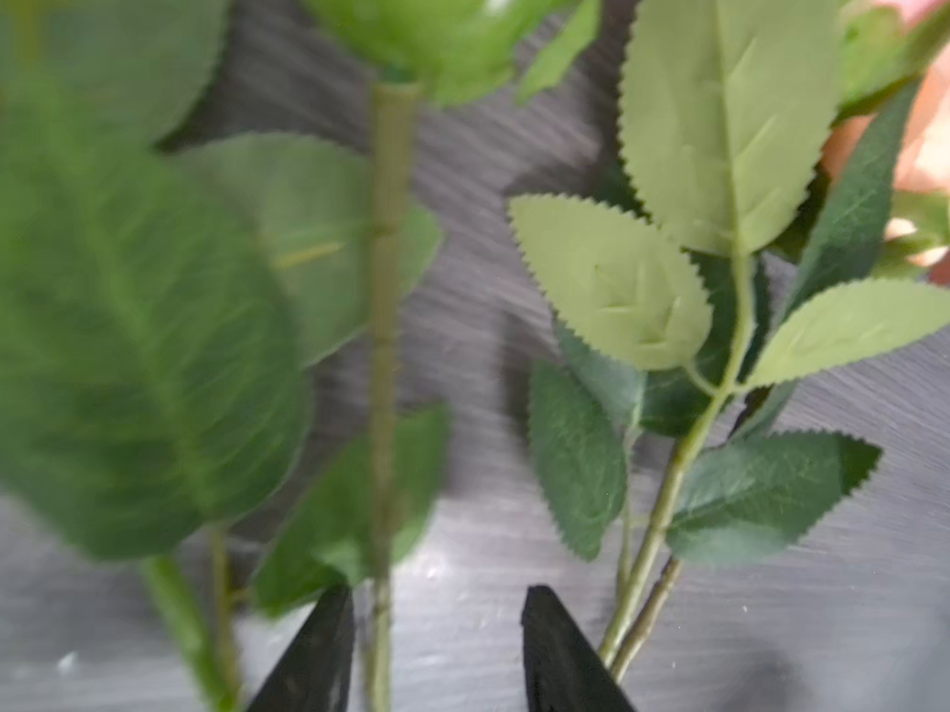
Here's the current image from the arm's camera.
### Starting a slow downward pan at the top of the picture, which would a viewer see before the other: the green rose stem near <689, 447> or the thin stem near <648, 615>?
the green rose stem

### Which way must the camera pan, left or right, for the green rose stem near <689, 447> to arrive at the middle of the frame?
right

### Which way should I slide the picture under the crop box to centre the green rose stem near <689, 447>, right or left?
left

